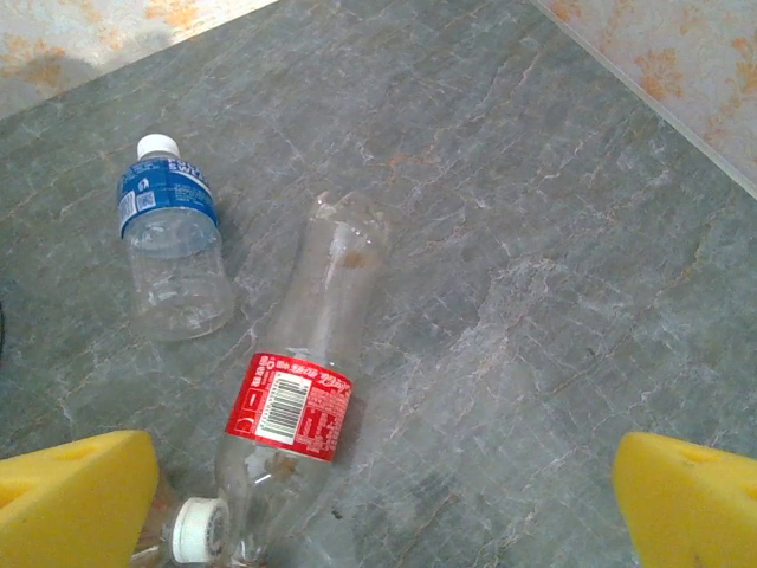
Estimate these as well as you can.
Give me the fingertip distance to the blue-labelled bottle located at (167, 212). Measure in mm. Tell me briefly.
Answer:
roughly 267 millimetres
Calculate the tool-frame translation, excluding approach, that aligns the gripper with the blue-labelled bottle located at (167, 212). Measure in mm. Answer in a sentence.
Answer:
Move the gripper 143 millimetres left and 20 millimetres down.
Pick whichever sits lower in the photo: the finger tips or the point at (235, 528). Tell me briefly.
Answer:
The point at (235, 528) is lower in the photo.
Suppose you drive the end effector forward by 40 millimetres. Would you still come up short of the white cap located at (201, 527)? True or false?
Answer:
true
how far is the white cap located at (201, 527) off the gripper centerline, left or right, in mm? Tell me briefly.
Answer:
92 millimetres left, approximately.
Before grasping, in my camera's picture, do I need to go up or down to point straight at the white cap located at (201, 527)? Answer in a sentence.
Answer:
I'd say down.
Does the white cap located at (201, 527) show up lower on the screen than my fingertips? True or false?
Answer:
True.
